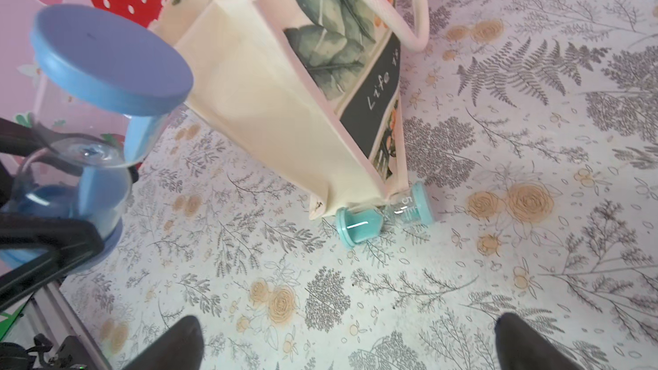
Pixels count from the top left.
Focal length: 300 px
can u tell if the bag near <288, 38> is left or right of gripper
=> From the hand's current position, the bag near <288, 38> is to the left.
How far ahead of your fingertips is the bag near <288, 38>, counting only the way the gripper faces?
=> Counting only the direction the gripper points, the bag near <288, 38> is ahead of the jaw tips by 6.1 inches.
